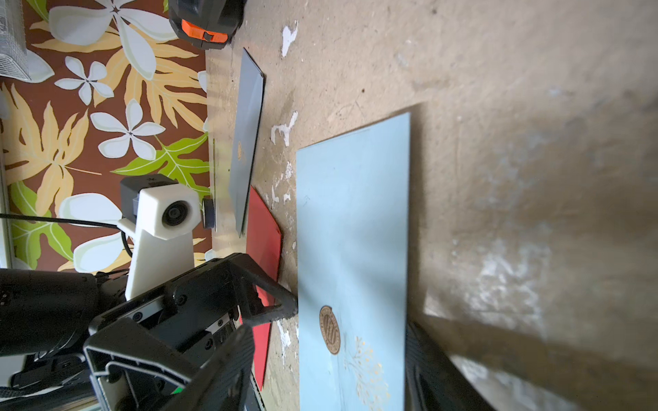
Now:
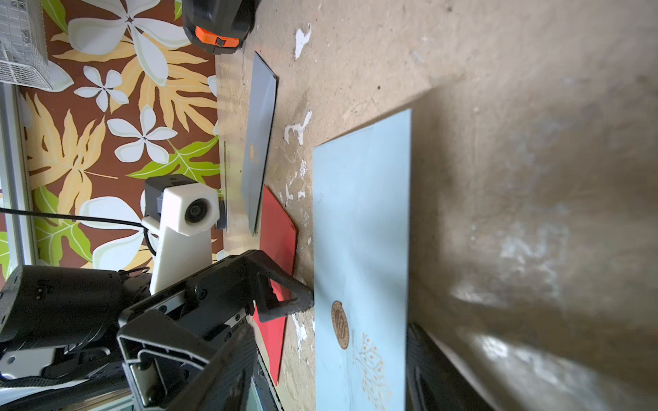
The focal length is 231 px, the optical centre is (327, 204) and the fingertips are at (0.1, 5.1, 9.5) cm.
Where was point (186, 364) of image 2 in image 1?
[158, 377]
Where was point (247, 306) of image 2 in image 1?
[231, 311]
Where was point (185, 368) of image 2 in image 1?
[160, 379]
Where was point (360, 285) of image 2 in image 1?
[353, 289]
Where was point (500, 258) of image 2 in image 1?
[481, 276]
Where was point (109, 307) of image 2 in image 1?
[82, 312]
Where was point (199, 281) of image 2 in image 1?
[179, 286]
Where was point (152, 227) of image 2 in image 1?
[128, 230]
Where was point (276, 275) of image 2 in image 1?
[260, 280]
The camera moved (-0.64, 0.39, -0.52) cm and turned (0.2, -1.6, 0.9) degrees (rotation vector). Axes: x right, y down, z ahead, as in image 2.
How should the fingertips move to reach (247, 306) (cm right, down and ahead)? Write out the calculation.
Same point in image 1: (231, 311)
Lens distortion: small
Corrected for the turn = (231, 311) rotated by (-0.2, 1.6, -0.9) degrees = (240, 312)
Parallax in x = 240 - 247 = -7 px, too small to triangulate
Depth ≈ 23.5 cm
Right of the camera ≈ -8.1 cm
Down from the camera ≈ 9.6 cm
Offset = (right, down, depth) - fingertips = (-8.1, 9.6, 23.5) - (0.1, 5.1, 9.5) = (-8.2, 4.5, 14.0) cm
Between the fingers? no
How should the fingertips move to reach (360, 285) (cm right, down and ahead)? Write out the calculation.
Same point in image 1: (353, 289)
Lens distortion: small
Corrected for the turn = (353, 289) rotated by (-0.2, 1.6, -0.9) degrees = (361, 290)
Parallax in y = 290 - 285 = 5 px, too small to triangulate
Depth ≈ 13.1 cm
Right of the camera ≈ 1.9 cm
Down from the camera ≈ 4.3 cm
Offset = (right, down, depth) - fingertips = (1.9, 4.3, 13.1) - (0.1, 5.1, 9.5) = (1.8, -0.8, 3.6) cm
Between the fingers? no
